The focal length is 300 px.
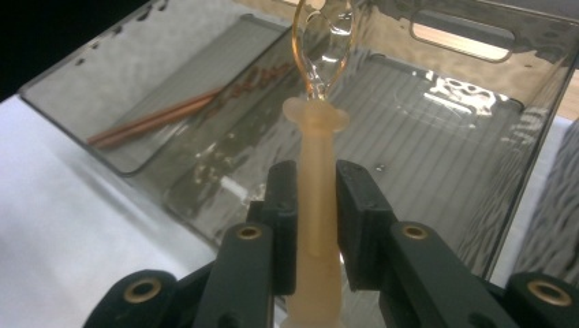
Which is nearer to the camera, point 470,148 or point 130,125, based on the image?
point 470,148

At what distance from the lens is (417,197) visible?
0.23 meters

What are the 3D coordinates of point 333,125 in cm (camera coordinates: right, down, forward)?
(1.4, -1.2, 9.2)

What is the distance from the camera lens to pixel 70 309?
0.698 ft

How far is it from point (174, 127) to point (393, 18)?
0.24 m

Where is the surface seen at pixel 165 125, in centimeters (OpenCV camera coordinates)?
(-12.2, -4.0, 29.5)

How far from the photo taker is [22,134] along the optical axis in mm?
317

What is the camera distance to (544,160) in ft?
0.76

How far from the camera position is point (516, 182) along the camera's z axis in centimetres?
15.0

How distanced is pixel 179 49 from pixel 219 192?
191 millimetres

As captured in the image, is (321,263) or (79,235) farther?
(79,235)

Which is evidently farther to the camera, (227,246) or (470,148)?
(470,148)

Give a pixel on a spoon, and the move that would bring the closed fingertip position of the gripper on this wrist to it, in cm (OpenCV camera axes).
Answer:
[317, 123], offset (0.0, -2.1, -2.0)

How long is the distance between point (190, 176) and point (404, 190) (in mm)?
159

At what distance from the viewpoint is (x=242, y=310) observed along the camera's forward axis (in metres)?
0.05

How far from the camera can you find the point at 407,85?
288mm

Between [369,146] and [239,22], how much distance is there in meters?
0.25

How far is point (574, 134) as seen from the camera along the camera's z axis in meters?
0.23
